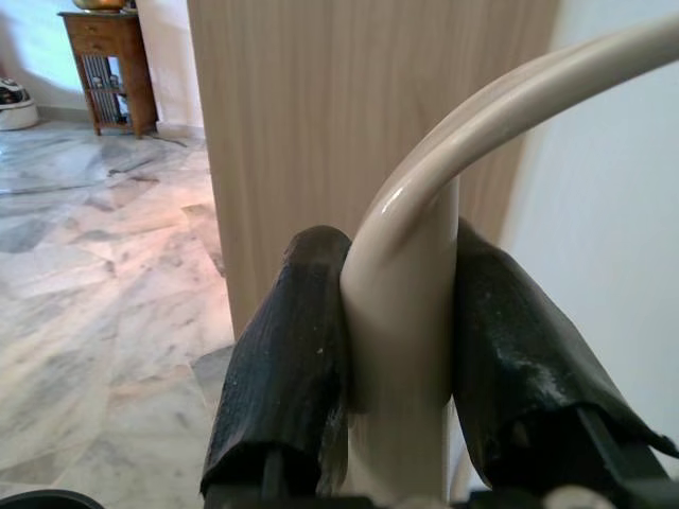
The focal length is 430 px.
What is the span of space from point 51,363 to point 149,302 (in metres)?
0.270

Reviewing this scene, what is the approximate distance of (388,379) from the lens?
2.83 inches

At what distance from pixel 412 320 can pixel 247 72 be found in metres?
0.542

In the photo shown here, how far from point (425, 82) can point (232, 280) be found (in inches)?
17.53

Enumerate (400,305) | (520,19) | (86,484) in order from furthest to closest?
(86,484) > (520,19) > (400,305)

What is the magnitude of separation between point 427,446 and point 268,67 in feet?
1.738

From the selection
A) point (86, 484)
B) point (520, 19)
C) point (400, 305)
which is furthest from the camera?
point (86, 484)

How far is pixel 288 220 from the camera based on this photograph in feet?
2.092

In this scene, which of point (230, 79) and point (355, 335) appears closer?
point (355, 335)

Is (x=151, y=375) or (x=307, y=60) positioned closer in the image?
(x=307, y=60)

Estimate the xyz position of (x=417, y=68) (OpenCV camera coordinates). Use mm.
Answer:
(88, -204, 484)

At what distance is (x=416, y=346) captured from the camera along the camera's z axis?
69 millimetres

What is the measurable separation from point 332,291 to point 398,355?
15mm

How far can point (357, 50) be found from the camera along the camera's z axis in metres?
0.492

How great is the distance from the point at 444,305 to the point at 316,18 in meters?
0.500

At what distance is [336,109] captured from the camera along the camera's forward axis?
0.533 meters

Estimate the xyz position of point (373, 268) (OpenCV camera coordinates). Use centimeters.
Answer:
(0.5, 0.3, 6.5)

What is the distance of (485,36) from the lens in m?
0.452

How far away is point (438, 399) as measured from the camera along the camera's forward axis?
2.97 inches

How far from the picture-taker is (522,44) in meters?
0.447

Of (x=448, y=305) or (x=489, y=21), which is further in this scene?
(x=489, y=21)

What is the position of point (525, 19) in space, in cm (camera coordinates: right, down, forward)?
(19.0, -23.4, 43.6)

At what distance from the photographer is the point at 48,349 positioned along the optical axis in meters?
1.057
